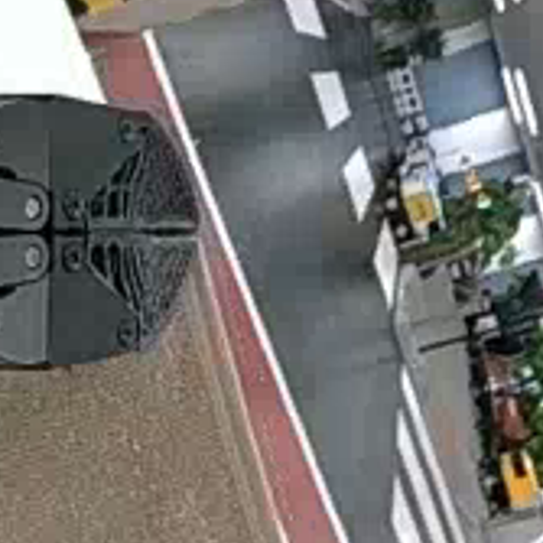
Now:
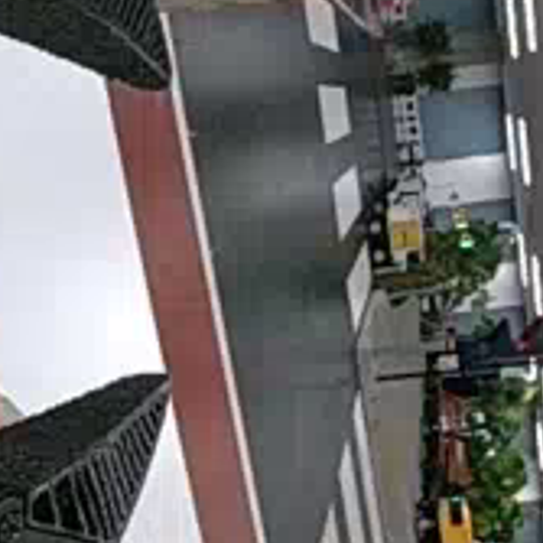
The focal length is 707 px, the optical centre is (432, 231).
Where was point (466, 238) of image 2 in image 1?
[483, 199]
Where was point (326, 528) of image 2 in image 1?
[395, 499]
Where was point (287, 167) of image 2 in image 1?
[295, 159]
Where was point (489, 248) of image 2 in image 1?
[507, 205]
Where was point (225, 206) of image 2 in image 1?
[242, 207]
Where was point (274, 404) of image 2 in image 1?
[324, 389]
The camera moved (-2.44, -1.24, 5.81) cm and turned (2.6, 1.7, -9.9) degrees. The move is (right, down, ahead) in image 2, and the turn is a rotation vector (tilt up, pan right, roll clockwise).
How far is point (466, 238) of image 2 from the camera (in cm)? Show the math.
Match in image 1: (483, 199)
Lens distortion: small
Without the rotation = (483, 199) rotated by (-2.6, -1.7, 9.9) degrees = (464, 238)
Parallax in x = 464 − 466 = -2 px, too small to triangulate
Depth ≈ 966.1 cm
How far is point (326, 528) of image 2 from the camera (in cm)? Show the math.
Match in image 1: (395, 499)
Lens distortion: small
Without the rotation = (395, 499) rotated by (-2.6, -1.7, 9.9) degrees = (324, 525)
Parallax in y = 525 − 528 = -3 px, too small to triangulate
Depth ≈ 466.0 cm
